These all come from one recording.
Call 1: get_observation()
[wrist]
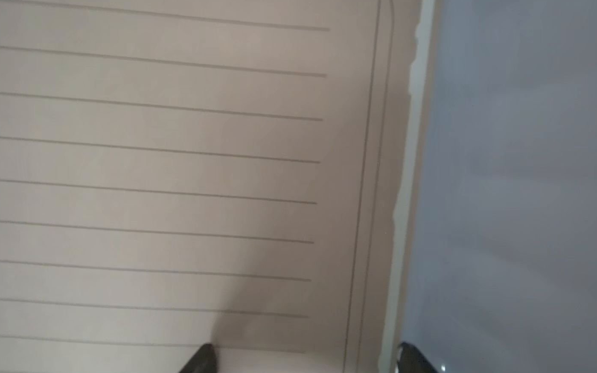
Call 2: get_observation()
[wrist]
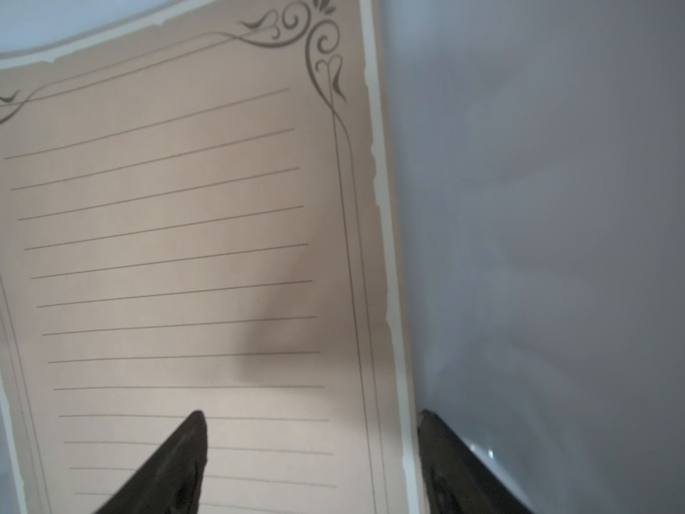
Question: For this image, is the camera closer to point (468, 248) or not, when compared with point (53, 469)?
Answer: Yep

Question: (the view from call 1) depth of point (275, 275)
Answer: Around 9.1 cm

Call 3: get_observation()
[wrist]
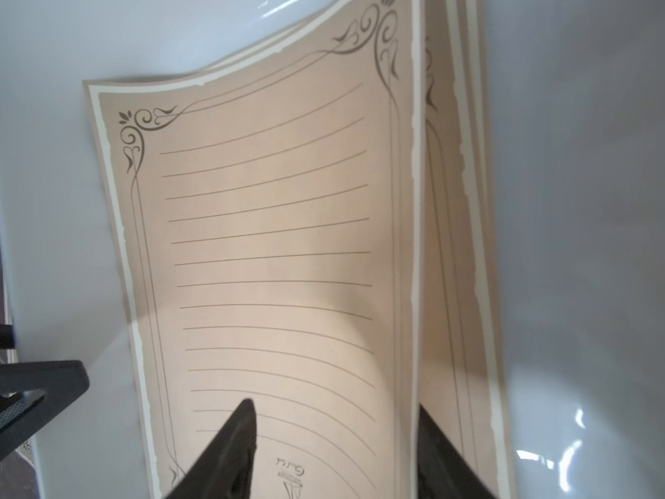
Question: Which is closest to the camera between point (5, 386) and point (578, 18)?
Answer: Point (578, 18)

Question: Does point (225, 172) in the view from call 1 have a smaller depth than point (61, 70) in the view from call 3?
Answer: Yep

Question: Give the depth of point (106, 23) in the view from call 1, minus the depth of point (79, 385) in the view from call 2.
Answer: -3.2 cm

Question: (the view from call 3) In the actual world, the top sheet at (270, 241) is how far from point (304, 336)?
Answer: Around 4.7 cm

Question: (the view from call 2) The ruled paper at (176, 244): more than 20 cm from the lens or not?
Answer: Nope

